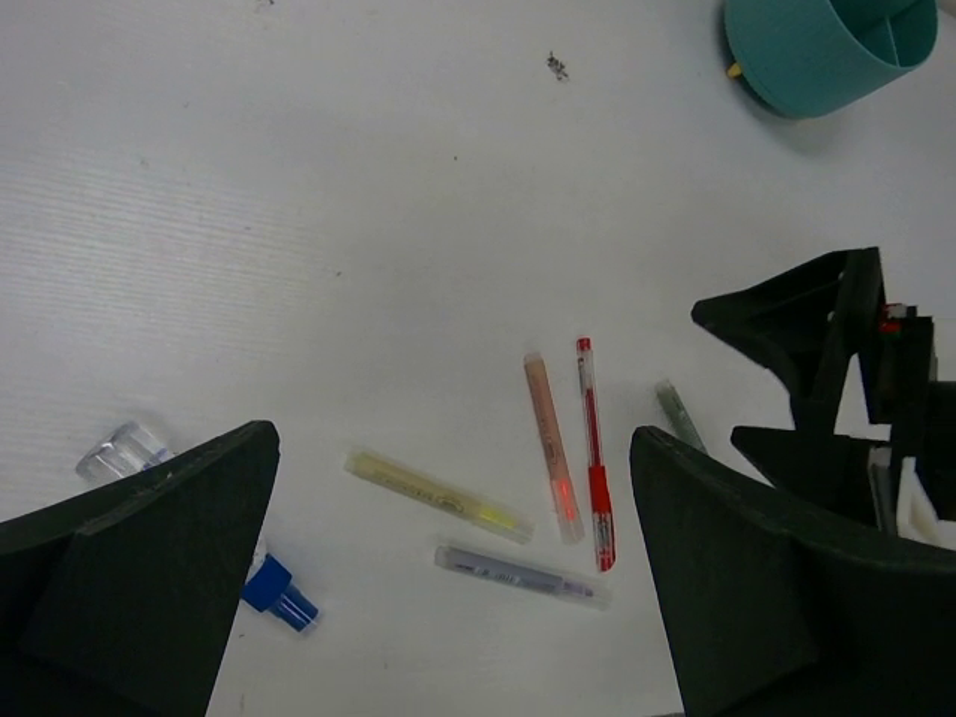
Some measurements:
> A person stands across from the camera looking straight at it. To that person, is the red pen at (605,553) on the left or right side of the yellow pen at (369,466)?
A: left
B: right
A: left
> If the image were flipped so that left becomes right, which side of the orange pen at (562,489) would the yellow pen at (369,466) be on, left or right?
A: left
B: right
B: right
